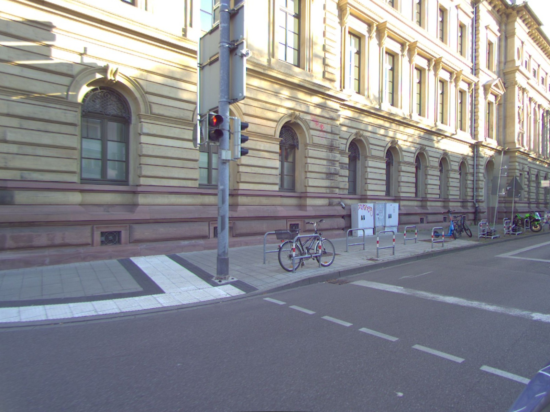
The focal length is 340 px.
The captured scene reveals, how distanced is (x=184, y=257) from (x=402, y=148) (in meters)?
13.5

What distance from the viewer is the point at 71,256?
7734 mm

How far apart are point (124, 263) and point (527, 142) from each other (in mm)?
32236

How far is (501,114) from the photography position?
27032mm

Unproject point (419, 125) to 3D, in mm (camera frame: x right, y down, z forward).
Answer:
(7983, -4263, 18750)

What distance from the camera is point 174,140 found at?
9506mm

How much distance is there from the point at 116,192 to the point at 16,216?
2.24 meters

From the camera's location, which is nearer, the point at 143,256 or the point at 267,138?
the point at 143,256

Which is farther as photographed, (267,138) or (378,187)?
(378,187)

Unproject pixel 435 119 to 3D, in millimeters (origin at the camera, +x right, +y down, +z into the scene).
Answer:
(9632, -4999, 20473)

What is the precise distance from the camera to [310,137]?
12984mm

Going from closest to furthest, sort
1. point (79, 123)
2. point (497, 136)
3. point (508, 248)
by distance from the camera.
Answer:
point (79, 123) < point (508, 248) < point (497, 136)

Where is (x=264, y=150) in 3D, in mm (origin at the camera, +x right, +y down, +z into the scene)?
(-371, -1812, 11576)

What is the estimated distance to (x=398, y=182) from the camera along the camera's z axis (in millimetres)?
18129

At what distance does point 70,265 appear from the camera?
7.41 metres

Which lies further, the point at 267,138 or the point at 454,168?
the point at 454,168

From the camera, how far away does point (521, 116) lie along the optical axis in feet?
90.8

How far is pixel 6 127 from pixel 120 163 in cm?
260

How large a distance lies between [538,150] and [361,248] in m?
32.0

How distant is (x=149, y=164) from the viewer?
9.07 meters

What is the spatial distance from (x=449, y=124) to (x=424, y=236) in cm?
1043

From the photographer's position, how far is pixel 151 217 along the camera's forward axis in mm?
8984

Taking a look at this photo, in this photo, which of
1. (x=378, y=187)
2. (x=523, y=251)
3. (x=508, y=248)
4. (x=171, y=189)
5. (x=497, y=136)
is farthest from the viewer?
(x=497, y=136)
